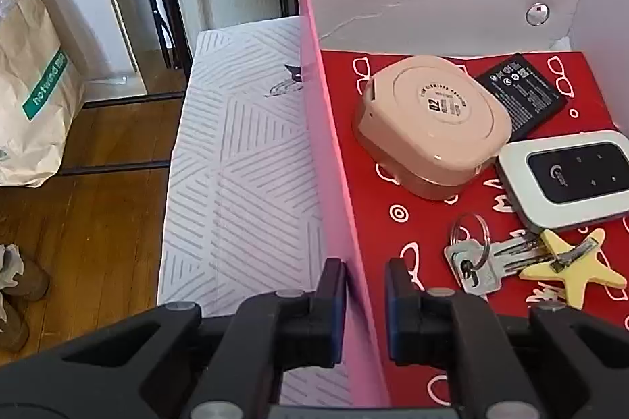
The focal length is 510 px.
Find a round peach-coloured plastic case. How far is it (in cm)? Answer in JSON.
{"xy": [432, 127], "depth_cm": 25.0}
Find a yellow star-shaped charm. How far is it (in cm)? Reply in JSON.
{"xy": [573, 265], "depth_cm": 22.8}
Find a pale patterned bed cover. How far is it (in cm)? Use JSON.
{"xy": [232, 167], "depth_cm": 28.3}
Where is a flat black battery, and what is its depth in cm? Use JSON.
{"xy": [523, 92], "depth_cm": 31.0}
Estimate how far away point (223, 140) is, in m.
0.297
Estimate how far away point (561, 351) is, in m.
0.074
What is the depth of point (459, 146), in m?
0.247
